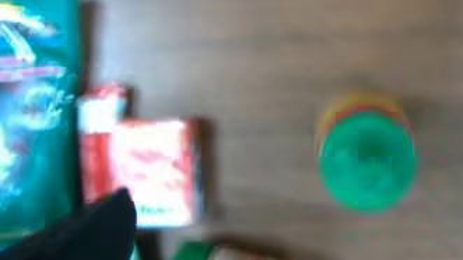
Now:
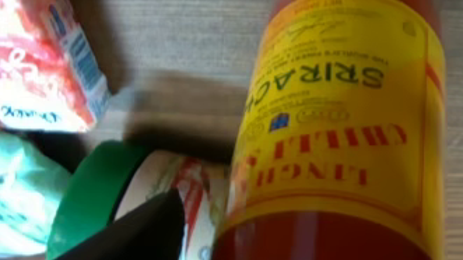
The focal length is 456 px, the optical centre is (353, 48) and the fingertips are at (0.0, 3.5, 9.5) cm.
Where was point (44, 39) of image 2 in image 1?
[186, 151]
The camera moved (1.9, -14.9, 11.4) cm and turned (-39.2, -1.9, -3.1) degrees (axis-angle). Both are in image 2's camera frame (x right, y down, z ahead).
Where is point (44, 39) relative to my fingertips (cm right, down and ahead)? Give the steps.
Match in image 1: (186, 151)
Lens distortion: small
With the camera's turn undone = (186, 151) rotated by (39.2, 1.9, 3.1) degrees = (192, -189)
Parallax in y = -189 − 39 = -228 px
Pixels from centre = -189 − 48 = -237 px
Depth = (focal length × move down − pixels from centre × move ahead) ÷ parallax = (456 × (-14.9) − (-237) × 11.4) ÷ (-228) = (-6794.4 − (-2701.8)) ÷ (-228) = -4092.6 ÷ (-228) = 17.9 cm
Right of the camera ≈ -12.3 cm
Down from the camera ≈ -0.4 cm
From the fingertips = (right, down, depth) − fingertips = (-12.3, -0.4, 17.9) − (0.0, 3.5, 9.5) = (-12.3, -3.9, 8.4) cm
Between the fingers? no
